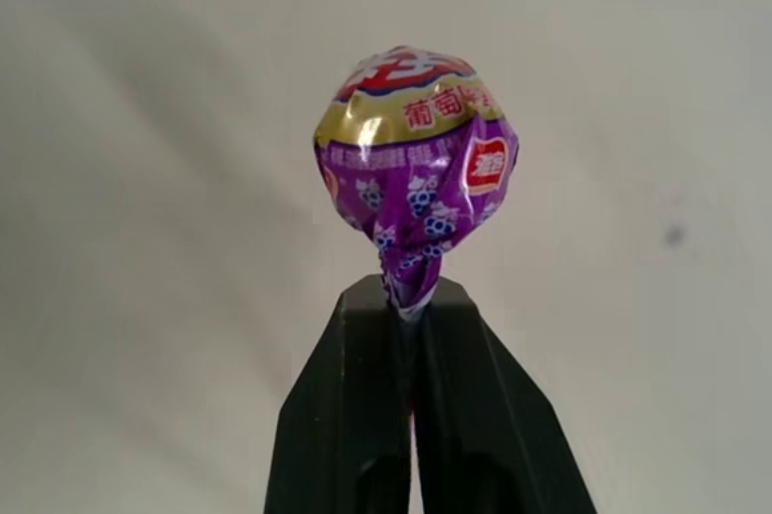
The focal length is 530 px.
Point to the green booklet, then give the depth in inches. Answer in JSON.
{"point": null, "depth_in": null}
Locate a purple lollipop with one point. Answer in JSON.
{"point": [415, 167]}
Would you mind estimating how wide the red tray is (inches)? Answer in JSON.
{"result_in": null}
